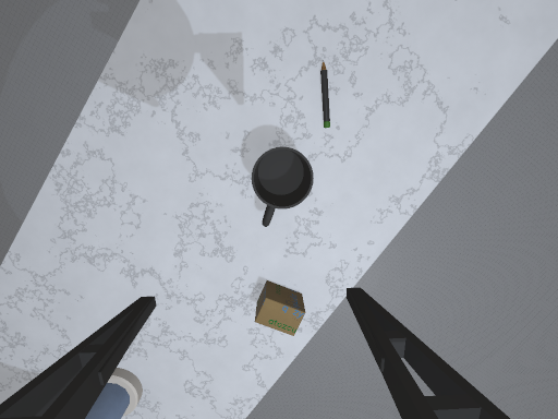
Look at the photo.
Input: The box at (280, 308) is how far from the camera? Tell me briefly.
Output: Close to 16.1 inches.
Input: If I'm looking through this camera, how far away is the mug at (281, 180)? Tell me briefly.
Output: I'd estimate 16.6 inches.
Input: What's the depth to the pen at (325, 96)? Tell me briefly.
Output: About 15.4 inches.
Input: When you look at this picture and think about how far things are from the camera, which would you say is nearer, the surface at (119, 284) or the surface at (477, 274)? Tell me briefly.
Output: Closer: the surface at (119, 284)
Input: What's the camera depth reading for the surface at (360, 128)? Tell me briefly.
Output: The camera is 16.2 inches from the surface at (360, 128).
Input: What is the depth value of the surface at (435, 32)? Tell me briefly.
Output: 15.1 inches.
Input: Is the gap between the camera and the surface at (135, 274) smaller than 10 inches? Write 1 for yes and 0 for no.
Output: 0
